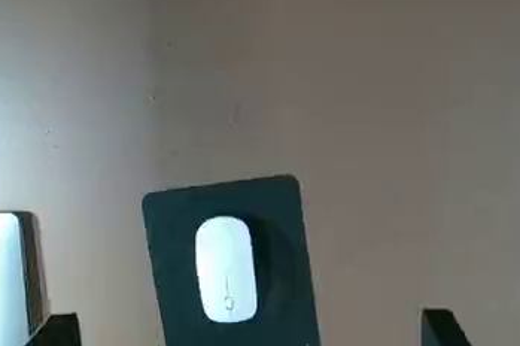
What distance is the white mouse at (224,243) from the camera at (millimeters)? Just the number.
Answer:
584
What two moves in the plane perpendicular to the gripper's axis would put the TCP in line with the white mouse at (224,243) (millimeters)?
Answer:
left 58 / down 128
